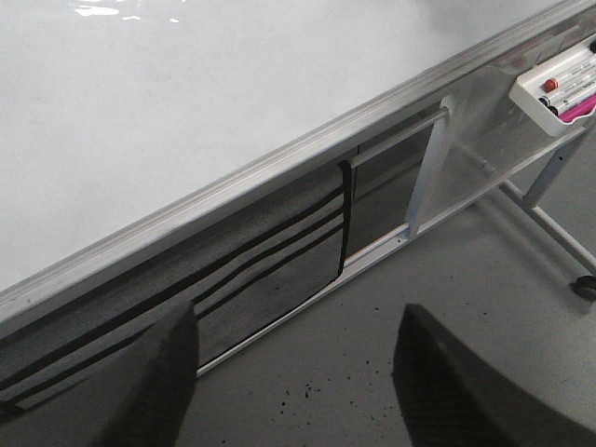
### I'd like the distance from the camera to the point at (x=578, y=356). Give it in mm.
1066 millimetres.

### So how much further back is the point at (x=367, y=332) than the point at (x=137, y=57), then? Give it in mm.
822 millimetres.

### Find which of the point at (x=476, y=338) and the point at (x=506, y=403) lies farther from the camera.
The point at (x=476, y=338).

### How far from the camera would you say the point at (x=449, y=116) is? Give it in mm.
513 millimetres.

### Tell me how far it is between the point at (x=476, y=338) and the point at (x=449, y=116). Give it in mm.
754 millimetres.

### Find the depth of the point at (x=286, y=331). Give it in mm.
1111 millimetres.

